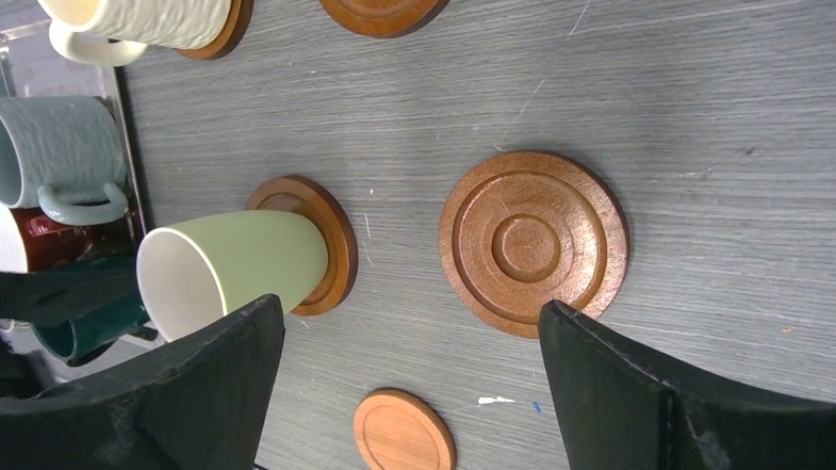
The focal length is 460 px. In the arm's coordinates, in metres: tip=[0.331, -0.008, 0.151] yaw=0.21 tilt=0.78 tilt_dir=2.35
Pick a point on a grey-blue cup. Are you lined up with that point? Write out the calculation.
Grey-blue cup: at (47, 139)
Where the gripper would land if lowered vertically: (523, 235)
Gap right in the picture: about -0.396 m
Gap up in the picture: about 0.056 m
Picture right, in the arm's axes = (cos(yaw), sin(yaw)) = (cos(0.21), sin(0.21)) = (0.978, 0.208)
Picture up, in the arm's axes = (-sin(yaw), cos(yaw)) = (-0.208, 0.978)
Move = gap right * picture right + gap up * picture up = -0.396 * (0.978, 0.208) + 0.056 * (-0.208, 0.978) = (-0.399, -0.028) m
New position = tip + move = (0.331, -0.008) + (-0.399, -0.028) = (-0.068, -0.036) m
Length of the move = sqrt((-0.399)^2 + (-0.028)^2) = 0.400 m
Lined up (within 0.02 m)? 0.400 >= 0.02, so no
